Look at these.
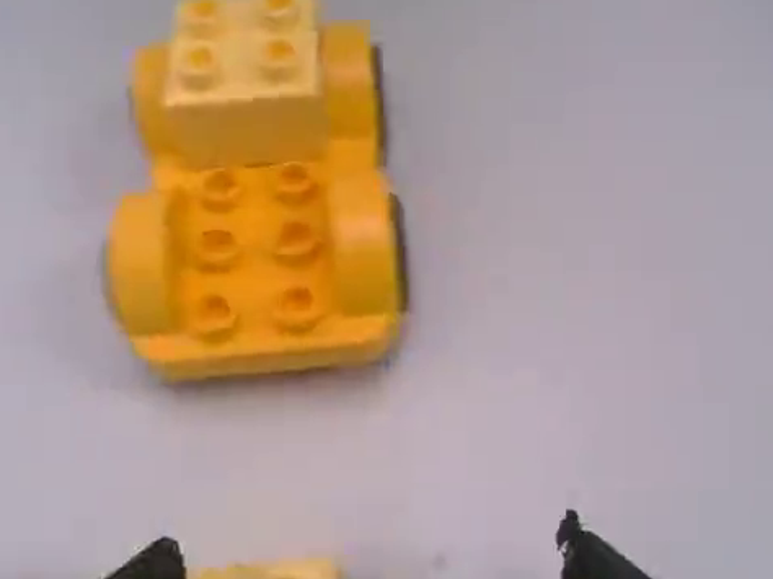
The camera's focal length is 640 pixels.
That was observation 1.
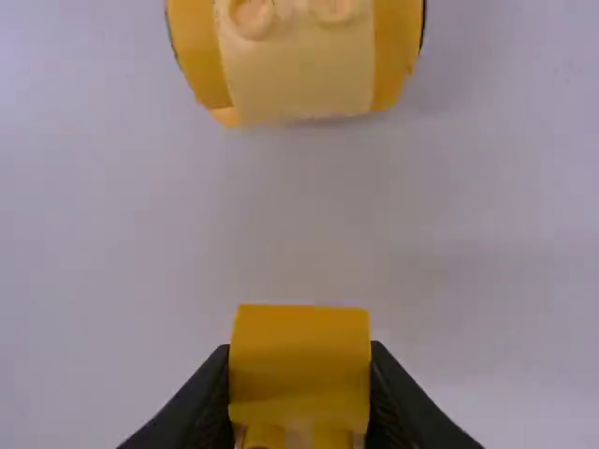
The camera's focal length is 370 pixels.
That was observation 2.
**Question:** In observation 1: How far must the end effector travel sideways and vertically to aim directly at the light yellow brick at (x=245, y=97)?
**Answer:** Left by 0.026 meters, then up by 0.060 meters

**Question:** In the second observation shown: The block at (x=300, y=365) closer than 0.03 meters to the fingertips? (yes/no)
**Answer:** Yes

